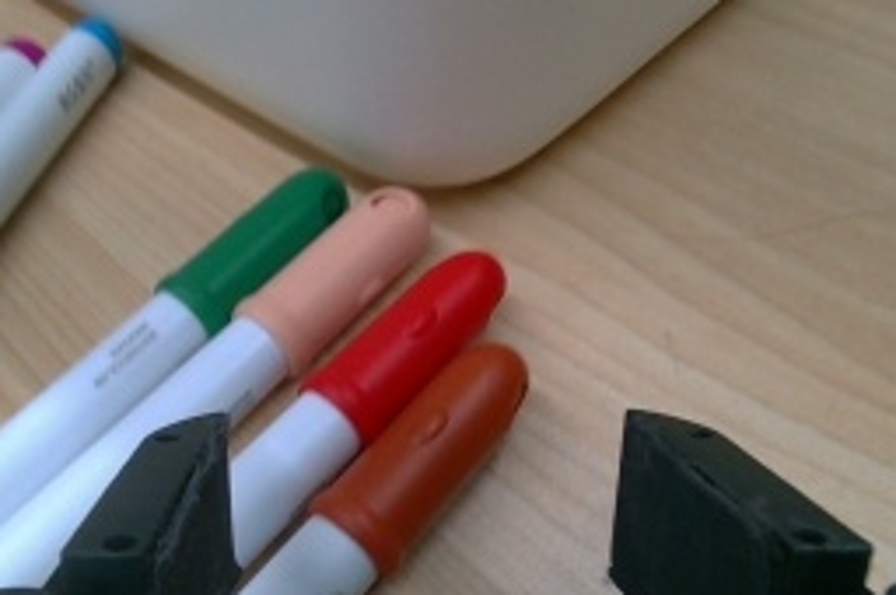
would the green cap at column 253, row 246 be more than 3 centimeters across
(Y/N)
N
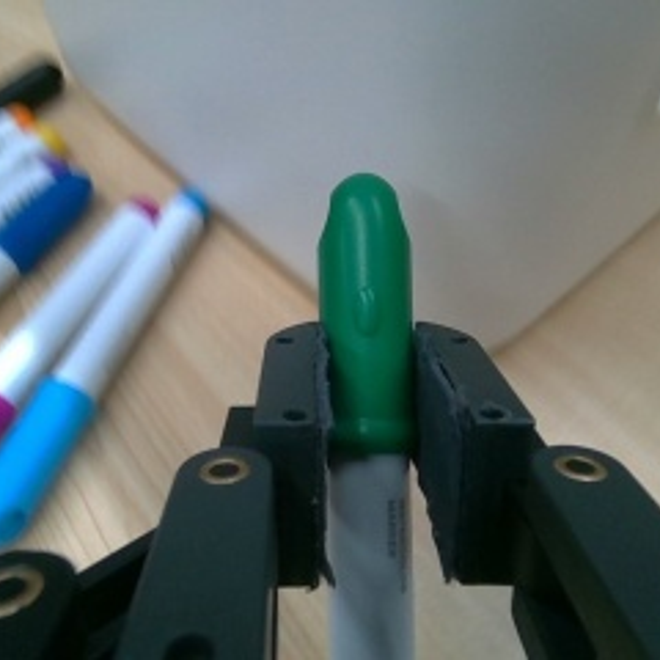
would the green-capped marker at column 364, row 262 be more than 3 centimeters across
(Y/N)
N
